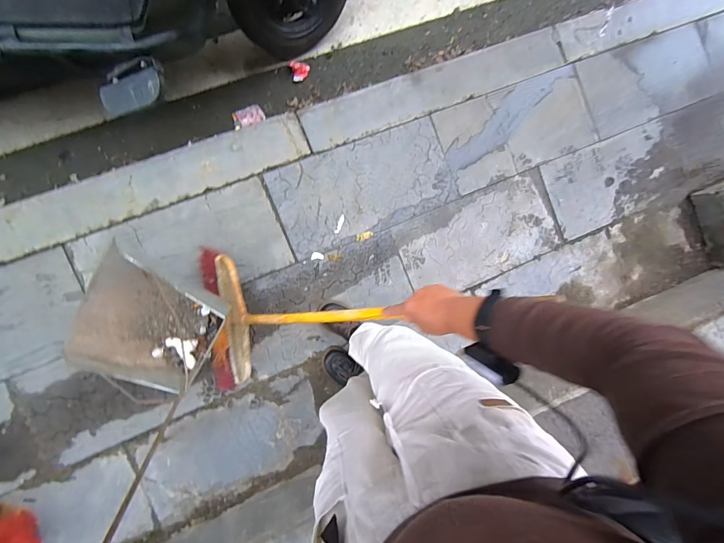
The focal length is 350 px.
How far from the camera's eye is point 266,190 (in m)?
1.114

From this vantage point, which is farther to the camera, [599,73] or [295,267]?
[599,73]

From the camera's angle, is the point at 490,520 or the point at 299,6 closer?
the point at 490,520

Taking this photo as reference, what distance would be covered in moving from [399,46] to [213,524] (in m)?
1.708

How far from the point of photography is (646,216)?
134.4 cm

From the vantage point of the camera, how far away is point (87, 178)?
1.055 m

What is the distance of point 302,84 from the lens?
1188 millimetres

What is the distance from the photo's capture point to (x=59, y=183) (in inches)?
41.96

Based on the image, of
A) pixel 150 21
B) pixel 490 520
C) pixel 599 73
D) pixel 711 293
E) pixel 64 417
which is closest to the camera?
pixel 490 520

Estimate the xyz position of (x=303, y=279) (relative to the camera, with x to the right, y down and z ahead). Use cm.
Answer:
(-19.1, 2.5, 113.7)

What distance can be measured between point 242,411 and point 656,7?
2.146 meters

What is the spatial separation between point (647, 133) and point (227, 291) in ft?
5.334

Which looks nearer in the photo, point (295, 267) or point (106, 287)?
point (106, 287)

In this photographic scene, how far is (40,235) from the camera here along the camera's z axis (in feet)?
3.285

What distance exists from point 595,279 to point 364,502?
4.199 feet

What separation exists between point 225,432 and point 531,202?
4.278 feet

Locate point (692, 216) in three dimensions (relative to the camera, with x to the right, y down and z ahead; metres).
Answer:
(1.288, -0.214, 1.362)

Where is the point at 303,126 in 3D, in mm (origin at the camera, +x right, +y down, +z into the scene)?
(-188, -467, 1125)

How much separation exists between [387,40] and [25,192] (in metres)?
1.275

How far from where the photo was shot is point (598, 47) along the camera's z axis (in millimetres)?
1328

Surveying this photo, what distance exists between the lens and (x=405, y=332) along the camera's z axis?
712 millimetres

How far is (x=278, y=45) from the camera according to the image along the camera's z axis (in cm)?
111.4

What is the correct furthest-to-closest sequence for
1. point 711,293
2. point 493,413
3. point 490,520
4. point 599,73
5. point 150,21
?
1. point 599,73
2. point 711,293
3. point 150,21
4. point 493,413
5. point 490,520
